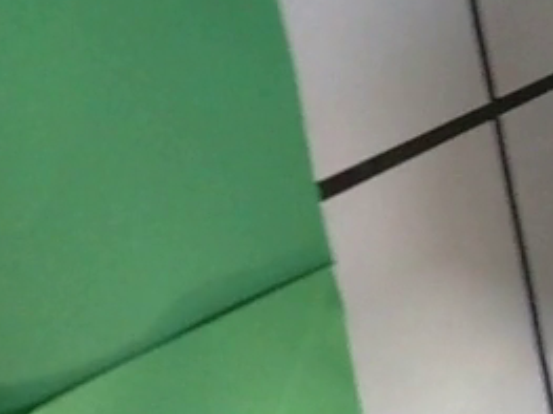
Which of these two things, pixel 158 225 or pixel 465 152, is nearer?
pixel 158 225

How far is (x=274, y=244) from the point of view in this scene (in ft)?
0.488

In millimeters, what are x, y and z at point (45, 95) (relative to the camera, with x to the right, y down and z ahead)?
(-33, -16, 116)

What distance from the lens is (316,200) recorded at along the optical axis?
0.158 meters

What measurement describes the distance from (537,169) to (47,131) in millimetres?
140

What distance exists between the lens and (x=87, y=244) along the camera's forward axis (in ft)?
0.395

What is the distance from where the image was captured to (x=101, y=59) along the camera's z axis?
4.88 inches

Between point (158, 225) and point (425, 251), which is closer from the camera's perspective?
point (158, 225)

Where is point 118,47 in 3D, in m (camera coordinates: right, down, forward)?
(-0.024, -0.024, 0.126)

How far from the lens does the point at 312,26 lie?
0.522ft

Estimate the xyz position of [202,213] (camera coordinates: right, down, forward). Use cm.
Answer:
(-1.2, 0.1, 13.7)

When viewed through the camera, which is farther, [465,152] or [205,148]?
[465,152]

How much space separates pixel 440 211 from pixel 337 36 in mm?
47

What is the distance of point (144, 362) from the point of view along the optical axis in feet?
0.414

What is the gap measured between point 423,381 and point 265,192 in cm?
6.0

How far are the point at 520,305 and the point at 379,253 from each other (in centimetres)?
5.6

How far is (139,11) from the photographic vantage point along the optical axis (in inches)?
5.10

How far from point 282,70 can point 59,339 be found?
0.213 feet

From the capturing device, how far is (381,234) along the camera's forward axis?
171mm

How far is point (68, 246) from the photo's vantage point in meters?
0.118
